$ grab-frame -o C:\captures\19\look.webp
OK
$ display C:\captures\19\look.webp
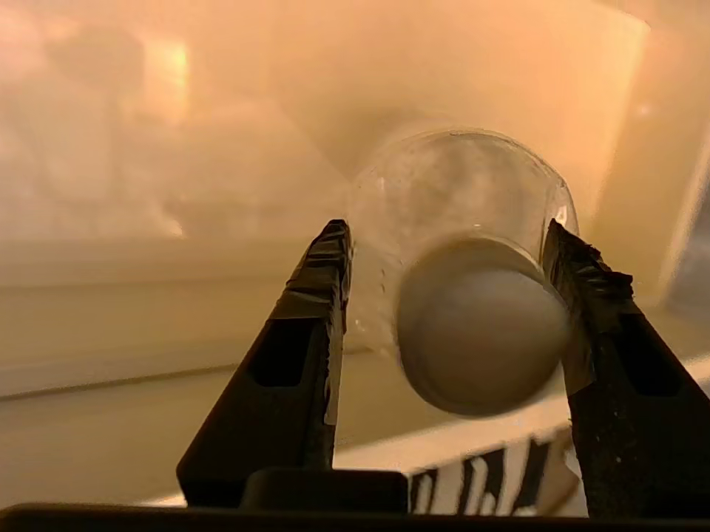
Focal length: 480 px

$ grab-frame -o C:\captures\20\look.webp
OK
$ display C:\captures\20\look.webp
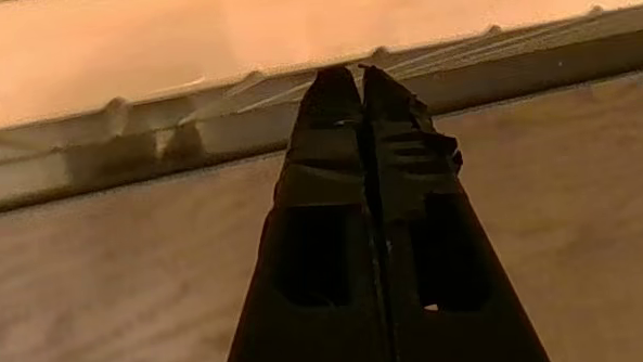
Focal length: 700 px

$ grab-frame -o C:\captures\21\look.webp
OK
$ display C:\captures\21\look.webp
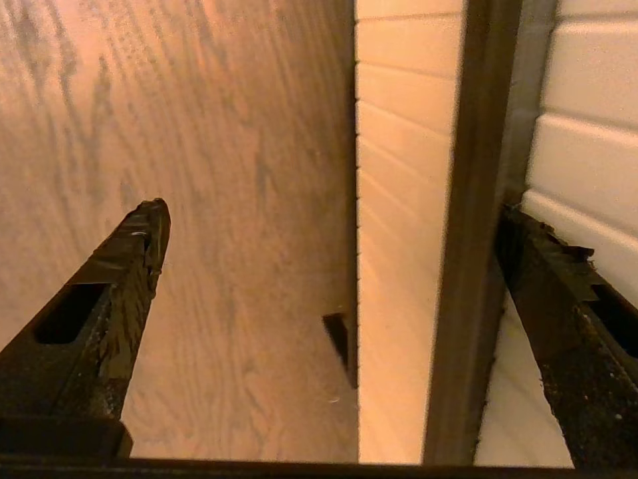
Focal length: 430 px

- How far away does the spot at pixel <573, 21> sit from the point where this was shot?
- 4.2 in
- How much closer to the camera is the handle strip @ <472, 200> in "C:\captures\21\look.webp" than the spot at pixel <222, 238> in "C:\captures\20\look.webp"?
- 15.6 in
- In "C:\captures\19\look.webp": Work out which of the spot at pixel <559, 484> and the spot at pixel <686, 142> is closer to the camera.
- The spot at pixel <686, 142>
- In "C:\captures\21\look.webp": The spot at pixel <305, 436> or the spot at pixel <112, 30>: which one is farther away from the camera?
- The spot at pixel <305, 436>
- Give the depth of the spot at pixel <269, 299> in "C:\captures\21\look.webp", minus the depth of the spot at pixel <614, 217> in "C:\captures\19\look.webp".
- 4.1 in
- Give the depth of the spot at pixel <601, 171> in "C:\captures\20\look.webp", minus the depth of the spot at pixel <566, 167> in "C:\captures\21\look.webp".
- 19.9 in
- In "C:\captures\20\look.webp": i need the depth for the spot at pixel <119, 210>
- 20.3 in
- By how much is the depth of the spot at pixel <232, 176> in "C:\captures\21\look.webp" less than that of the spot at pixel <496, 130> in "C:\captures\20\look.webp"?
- 8.3 in
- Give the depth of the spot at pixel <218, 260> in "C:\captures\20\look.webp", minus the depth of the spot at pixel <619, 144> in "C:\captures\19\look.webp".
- 7.8 in
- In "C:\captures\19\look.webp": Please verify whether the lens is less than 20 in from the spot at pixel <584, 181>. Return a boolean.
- True
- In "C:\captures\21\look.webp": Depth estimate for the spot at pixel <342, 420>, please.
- 21.9 in
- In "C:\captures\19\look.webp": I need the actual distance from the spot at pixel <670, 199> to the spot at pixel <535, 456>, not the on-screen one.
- 30.1 in
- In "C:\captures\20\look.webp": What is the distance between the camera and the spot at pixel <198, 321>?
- 20.9 in
